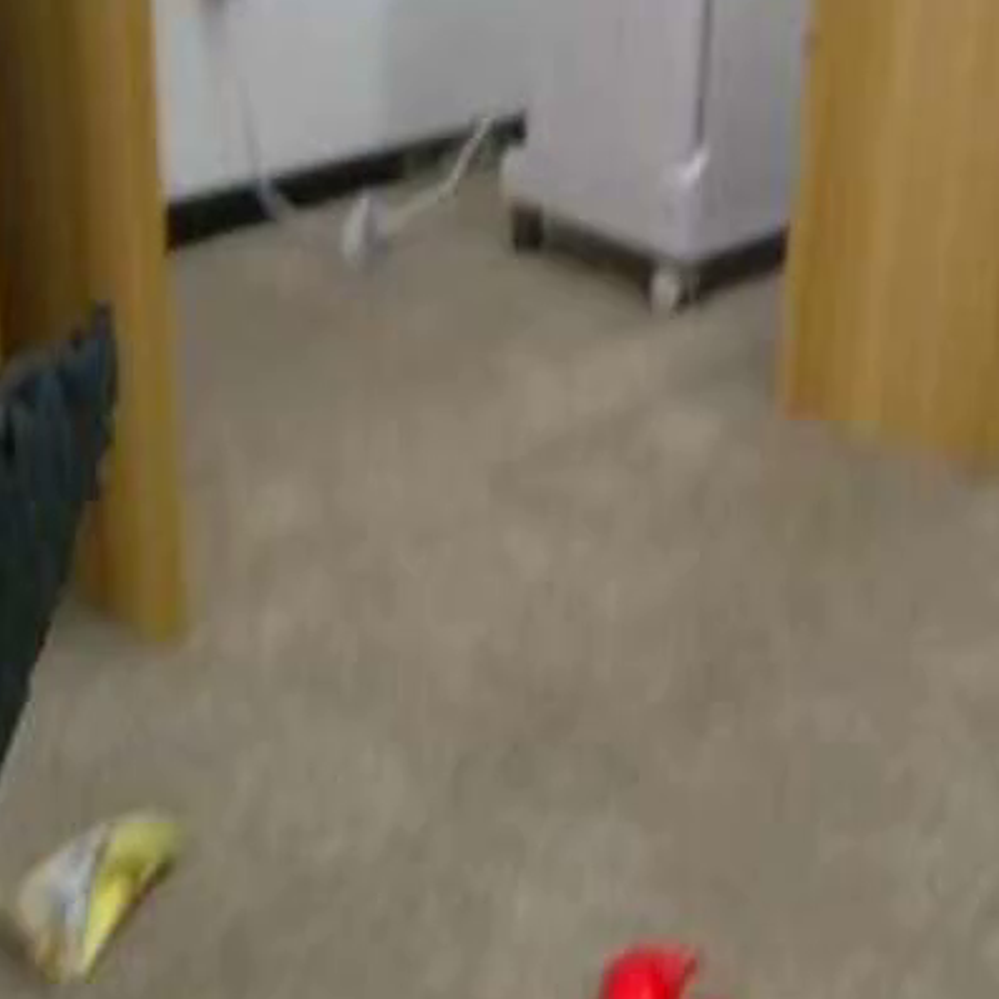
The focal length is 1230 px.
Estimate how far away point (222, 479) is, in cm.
108.6
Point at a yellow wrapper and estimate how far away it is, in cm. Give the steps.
Location: (94, 879)
Edge pixels: (51, 855), (127, 913)
Apparent span = √((127 − 51)² + (913 − 855)²) = 96 px
Real span ≈ 5.1 cm
Distance = focal length × real span / apparent span = 1230 × 5.1 / 96 = 65.3 cm
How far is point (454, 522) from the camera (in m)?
1.04
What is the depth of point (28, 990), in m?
0.64
